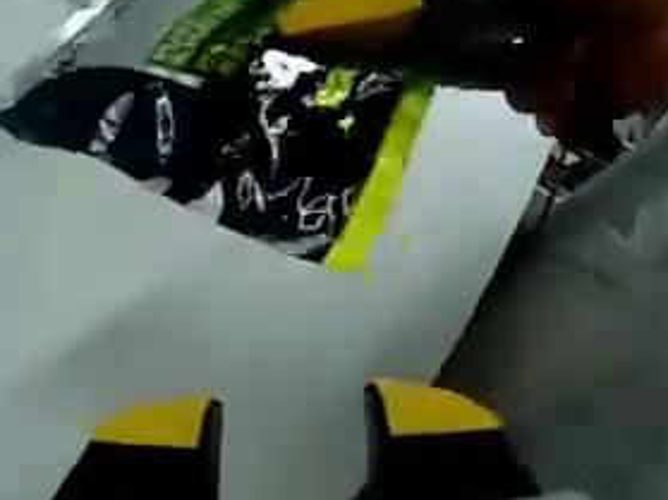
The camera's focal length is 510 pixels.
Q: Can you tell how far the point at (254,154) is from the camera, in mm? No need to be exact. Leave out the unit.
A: 139
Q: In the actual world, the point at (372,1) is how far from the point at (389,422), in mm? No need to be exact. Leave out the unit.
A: 124
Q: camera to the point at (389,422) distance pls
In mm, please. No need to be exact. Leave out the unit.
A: 97
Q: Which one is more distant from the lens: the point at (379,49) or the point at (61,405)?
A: point at (61,405)
